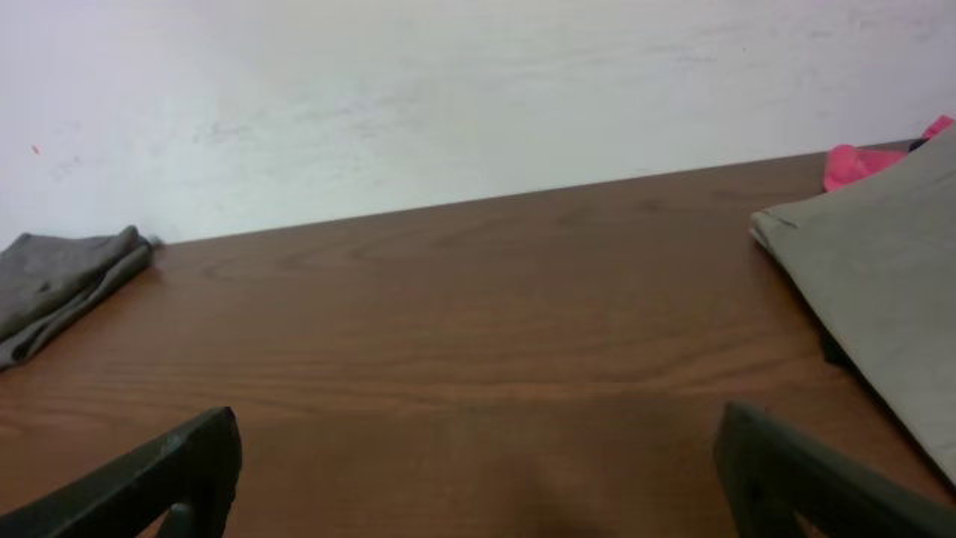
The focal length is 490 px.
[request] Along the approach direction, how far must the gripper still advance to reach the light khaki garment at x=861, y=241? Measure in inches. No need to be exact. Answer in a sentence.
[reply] The fingertips would come level with the light khaki garment at x=861, y=241 after a forward move of 10 in.
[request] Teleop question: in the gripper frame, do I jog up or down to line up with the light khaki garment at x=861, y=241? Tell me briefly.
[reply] Go down.
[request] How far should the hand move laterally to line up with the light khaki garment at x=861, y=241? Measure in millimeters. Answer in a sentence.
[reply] With respect to the gripper tips, the lateral displacement of the light khaki garment at x=861, y=241 is 272 mm to the right.
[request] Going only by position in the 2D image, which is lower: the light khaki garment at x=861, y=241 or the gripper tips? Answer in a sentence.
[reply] The gripper tips are lower in the 2D image.
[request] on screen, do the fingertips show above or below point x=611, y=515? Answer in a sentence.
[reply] In the picture, the fingertips are above point x=611, y=515.
